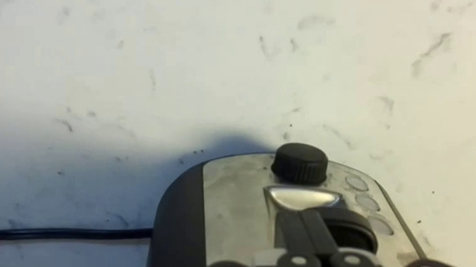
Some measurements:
The black knob at (x=299, y=165) — how wide is it in reality? Use cm.
Approximately 3 cm.
What's the length of the vector from the black knob at (x=299, y=165) to the black rounded lever at (x=353, y=225)? Use cm.
Approximately 4 cm.
What's the distance to the black knob at (x=299, y=165) from the camera position? Use cm.
Approximately 23 cm.
